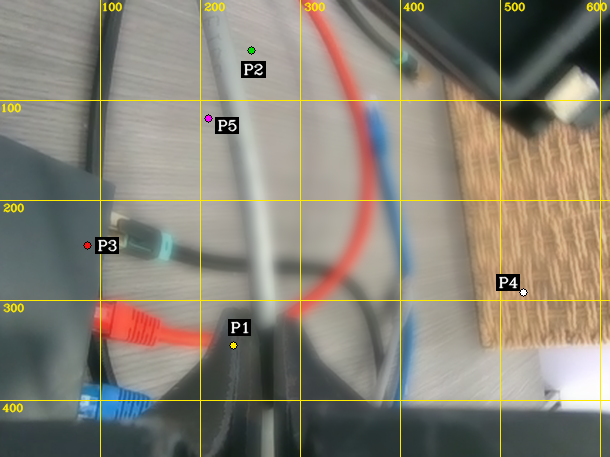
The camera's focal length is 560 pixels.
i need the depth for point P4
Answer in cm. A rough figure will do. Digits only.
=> 50
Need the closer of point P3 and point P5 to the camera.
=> point P3
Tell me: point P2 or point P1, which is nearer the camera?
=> point P1
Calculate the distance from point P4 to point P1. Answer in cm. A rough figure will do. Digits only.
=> 44
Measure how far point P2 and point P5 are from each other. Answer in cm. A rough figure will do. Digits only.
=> 6
